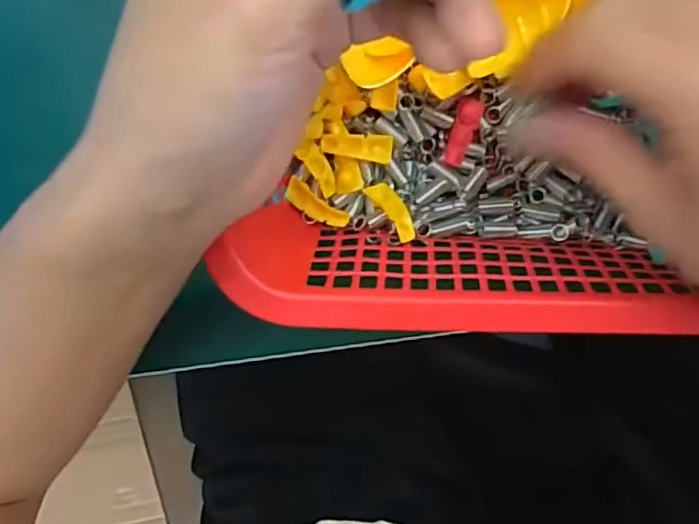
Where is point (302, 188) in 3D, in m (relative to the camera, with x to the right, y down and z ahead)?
(-0.020, -0.031, 0.264)

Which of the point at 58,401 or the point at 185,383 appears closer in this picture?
the point at 58,401

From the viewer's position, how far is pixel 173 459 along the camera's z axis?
1.811ft

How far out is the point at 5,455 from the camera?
0.753 ft

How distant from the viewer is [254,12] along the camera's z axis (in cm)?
12.6

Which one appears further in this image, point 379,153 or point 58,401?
point 379,153

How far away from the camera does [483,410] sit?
1.343 feet

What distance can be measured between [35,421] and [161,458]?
0.339 m

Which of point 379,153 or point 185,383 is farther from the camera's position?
point 185,383

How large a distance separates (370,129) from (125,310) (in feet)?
0.414

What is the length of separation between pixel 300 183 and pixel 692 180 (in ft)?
0.506

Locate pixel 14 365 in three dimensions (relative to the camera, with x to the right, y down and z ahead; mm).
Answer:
(-112, 35, 214)

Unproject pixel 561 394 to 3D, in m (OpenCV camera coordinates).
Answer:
(0.123, 0.077, 0.350)

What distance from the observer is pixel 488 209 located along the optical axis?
26.6cm

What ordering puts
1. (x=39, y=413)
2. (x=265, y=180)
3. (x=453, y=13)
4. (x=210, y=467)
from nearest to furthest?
1. (x=453, y=13)
2. (x=265, y=180)
3. (x=39, y=413)
4. (x=210, y=467)

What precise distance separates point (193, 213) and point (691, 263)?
143 millimetres

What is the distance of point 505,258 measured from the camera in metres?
0.245

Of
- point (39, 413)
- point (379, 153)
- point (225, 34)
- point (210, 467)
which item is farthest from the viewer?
point (210, 467)

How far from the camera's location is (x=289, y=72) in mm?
141

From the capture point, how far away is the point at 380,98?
254 mm

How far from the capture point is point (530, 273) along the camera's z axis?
235mm

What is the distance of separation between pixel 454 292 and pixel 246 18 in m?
0.132

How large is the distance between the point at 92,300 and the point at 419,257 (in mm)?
119
